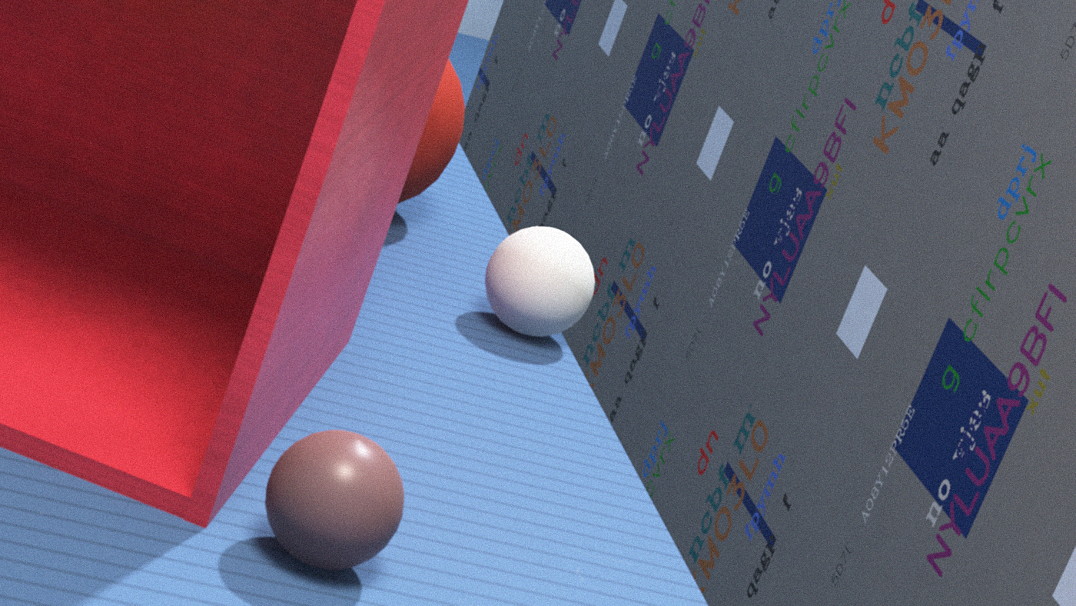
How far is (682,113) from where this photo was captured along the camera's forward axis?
162.6cm

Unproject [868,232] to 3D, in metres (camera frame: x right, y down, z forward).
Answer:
(0.188, -0.040, 1.293)

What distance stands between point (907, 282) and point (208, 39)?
590 mm

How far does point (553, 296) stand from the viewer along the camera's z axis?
2.638 ft

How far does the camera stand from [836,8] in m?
1.415

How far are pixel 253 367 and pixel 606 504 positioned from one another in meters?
0.163

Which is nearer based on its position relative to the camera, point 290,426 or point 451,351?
point 290,426

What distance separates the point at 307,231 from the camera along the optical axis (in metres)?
0.565

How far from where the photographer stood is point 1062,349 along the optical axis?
3.495 ft

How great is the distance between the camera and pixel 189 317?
0.707m

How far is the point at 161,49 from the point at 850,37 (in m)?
0.723

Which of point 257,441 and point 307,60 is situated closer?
point 257,441

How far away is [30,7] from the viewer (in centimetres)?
73.9

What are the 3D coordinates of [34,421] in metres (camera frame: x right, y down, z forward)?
(-0.133, 0.031, 0.598)

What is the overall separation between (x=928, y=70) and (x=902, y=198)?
0.074 m

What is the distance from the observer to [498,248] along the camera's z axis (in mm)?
817

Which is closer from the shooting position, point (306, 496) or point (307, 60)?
point (306, 496)
